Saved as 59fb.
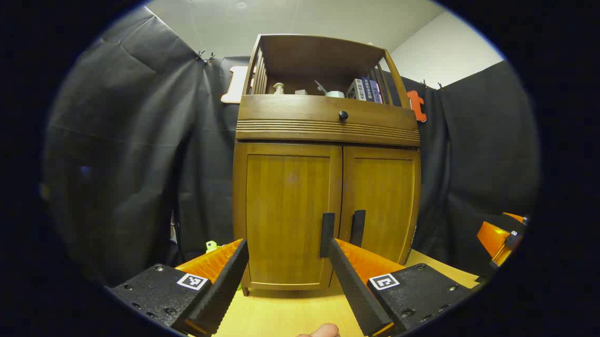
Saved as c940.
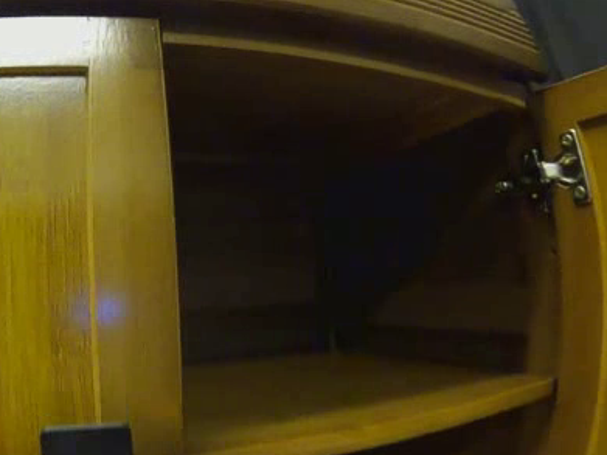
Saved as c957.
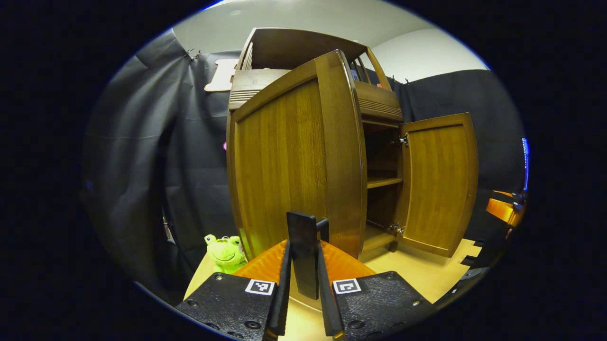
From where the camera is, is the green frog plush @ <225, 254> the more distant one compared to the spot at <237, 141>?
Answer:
yes
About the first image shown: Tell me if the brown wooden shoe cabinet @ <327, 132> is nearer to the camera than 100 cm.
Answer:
yes
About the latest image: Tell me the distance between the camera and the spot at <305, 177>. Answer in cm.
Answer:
Looks like 16.5 cm.
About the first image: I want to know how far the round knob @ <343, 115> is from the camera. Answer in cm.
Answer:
It's about 40.5 cm away.
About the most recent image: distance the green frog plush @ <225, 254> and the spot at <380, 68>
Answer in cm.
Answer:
They're about 100.1 cm apart.
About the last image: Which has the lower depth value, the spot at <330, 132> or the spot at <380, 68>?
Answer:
It's the spot at <330, 132>.
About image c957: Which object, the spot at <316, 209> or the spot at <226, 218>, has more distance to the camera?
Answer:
The spot at <226, 218> lies farther out.
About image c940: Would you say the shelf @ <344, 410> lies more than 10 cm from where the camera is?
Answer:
yes
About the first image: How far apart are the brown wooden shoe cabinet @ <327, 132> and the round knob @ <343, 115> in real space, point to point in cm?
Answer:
Roughly 6.9 cm in a straight line.
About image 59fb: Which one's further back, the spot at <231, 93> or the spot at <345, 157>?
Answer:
Probably the spot at <231, 93>.
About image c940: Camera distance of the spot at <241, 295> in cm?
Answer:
Depth: 56.8 cm.
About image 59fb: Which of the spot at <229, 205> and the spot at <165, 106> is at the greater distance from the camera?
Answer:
Farther: the spot at <229, 205>
